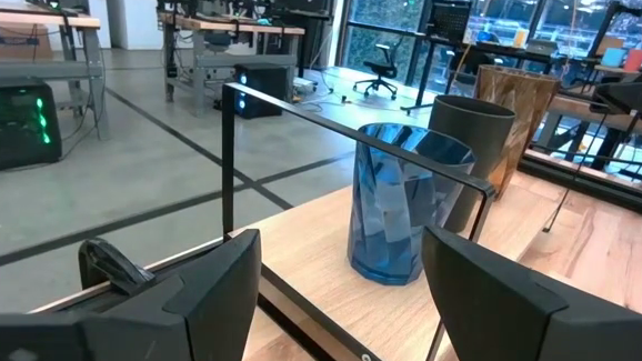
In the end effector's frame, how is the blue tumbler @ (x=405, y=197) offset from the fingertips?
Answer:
right: 2.3 in, down: 1.6 in and forward: 5.2 in
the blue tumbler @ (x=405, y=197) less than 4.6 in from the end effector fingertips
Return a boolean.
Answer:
false
